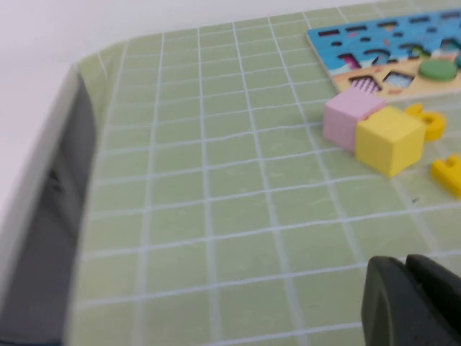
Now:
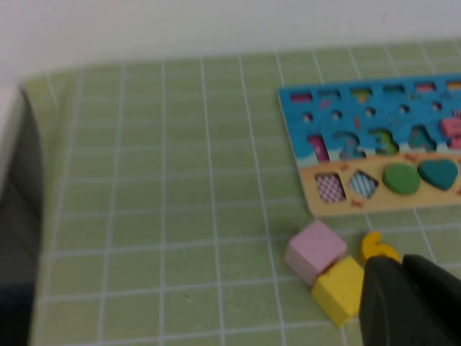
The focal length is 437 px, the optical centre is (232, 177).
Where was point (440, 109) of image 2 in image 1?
out of view
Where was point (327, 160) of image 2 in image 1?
[360, 68]
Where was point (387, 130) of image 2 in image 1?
[416, 44]
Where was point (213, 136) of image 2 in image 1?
[247, 67]
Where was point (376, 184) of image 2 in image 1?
[412, 78]
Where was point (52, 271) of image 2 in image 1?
[102, 163]
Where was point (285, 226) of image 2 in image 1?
[323, 116]
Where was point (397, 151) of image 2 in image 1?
[429, 56]
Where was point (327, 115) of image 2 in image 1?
[356, 41]
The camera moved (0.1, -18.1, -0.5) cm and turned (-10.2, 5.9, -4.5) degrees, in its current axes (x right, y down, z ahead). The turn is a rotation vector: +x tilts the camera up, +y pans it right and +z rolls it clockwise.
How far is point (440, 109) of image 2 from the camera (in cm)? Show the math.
In image 1: out of view, so can't triangulate
Depth by eye ≈ 54.8 cm
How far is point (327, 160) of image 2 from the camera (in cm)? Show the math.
In image 1: (360, 68)
Lens distortion: small
Without the rotation = (360, 68) rotated by (10.2, -5.9, 4.5) degrees = (330, -6)
Disparity in y = -6 - 160 = -166 px
Pixels from centre = -6 - 177 = -183 px
Depth = (focal length * move down - pixels from centre * move ahead) / disparity = (437 * (-18.1) - (-183) * (-0.5)) / (-166) = (-7909.7 - 91.5) / (-166) = -8001.2 / (-166) = 48.2 cm
